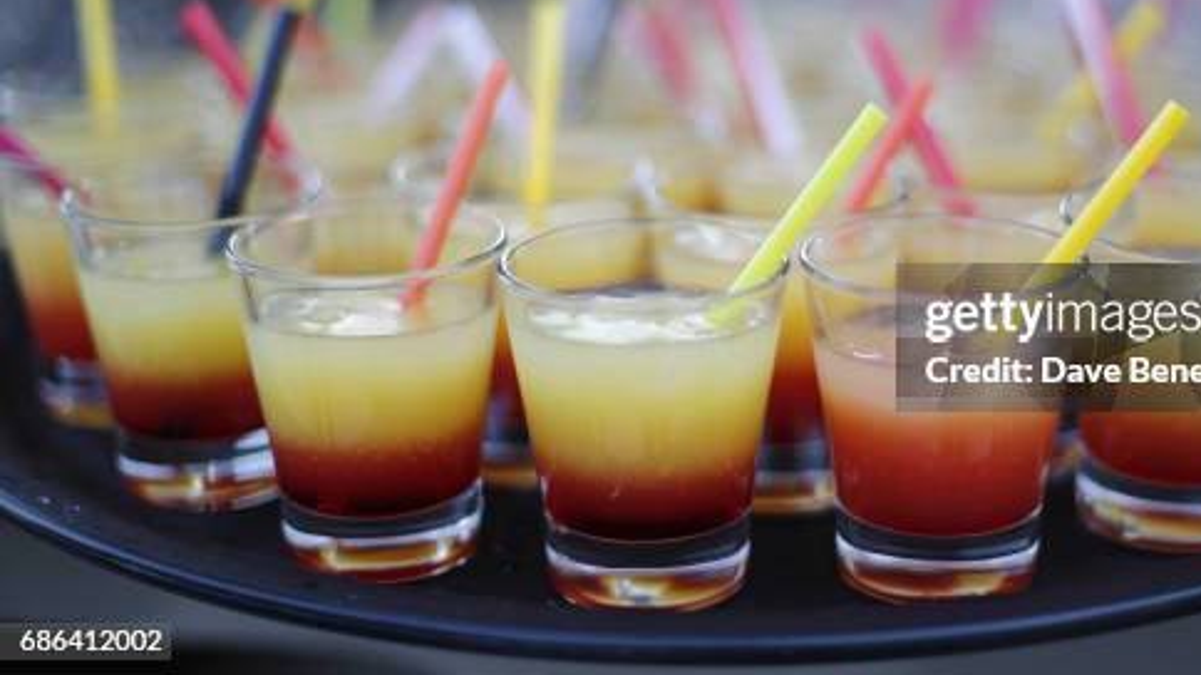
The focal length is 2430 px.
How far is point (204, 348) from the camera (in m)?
0.606
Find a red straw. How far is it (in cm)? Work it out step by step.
Pixel: (457, 174)
Opposite edges: (408, 306), (502, 60)
Size in the image = √((502 − 408)² + (306 − 60)²) = 263 px
Physical size ≈ 6.4 cm
Depth = focal length × physical size / size in the image = 2430 × 6.4 / 263 = 59.1 cm
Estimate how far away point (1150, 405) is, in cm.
58.5
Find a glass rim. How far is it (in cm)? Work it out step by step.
Pixel: (641, 227)
Opposite edges: (497, 266), (790, 256)
Size in the image = √((790 − 497)² + (266 − 256)²) = 293 px
Physical size ≈ 6.8 cm
Depth = focal length × physical size / size in the image = 2430 × 6.8 / 293 = 56.4 cm
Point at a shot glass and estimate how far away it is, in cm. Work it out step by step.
Pixel: (641, 408)
Opposite edges: (626, 224), (656, 606)
Size in the image = √((656 − 626)² + (606 − 224)²) = 383 px
Physical size ≈ 8.8 cm
Depth = focal length × physical size / size in the image = 2430 × 8.8 / 383 = 55.8 cm
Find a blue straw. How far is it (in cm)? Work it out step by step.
Pixel: (256, 117)
Opposite edges: (217, 246), (291, 8)
Size in the image = √((291 − 217)² + (246 − 8)²) = 249 px
Physical size ≈ 6.3 cm
Depth = focal length × physical size / size in the image = 2430 × 6.3 / 249 = 61.5 cm
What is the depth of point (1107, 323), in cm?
57.8
